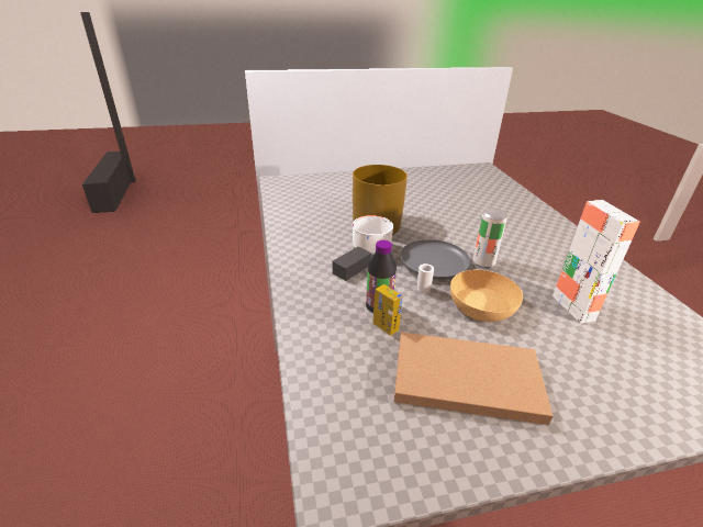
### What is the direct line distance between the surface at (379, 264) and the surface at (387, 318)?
0.103 m.

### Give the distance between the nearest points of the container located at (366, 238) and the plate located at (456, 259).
0.030 m.

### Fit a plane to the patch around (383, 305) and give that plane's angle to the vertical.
0 degrees.

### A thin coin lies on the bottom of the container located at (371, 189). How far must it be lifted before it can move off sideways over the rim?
0.140 m.

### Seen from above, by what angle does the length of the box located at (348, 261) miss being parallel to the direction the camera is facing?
41 degrees.

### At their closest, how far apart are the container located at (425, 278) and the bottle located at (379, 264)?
0.074 m.

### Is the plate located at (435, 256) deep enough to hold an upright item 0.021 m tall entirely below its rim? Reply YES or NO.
NO.

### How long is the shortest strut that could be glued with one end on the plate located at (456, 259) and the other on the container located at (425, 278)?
0.014 m.

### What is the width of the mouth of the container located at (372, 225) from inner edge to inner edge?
0.094 m.

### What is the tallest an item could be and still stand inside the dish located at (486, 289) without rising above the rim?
0.036 m.

